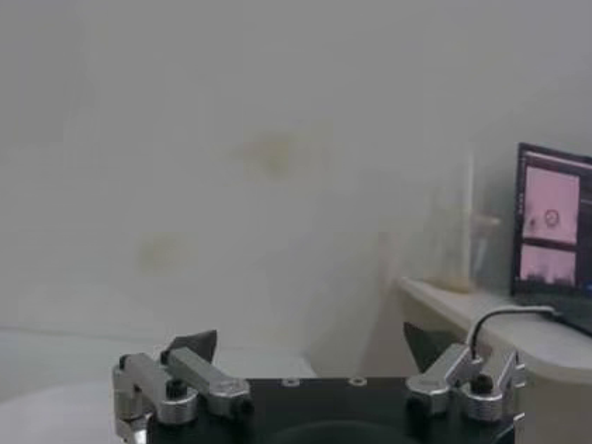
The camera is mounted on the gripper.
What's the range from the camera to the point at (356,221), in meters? 0.798 m from the camera.
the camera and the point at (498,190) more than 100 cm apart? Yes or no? No
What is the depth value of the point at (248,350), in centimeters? Roughly 76.0 cm.
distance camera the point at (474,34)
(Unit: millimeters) 815 mm.
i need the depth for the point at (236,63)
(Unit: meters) Roughly 0.724 m from the viewpoint.
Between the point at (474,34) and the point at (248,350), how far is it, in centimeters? My estimate is 67.0 cm.
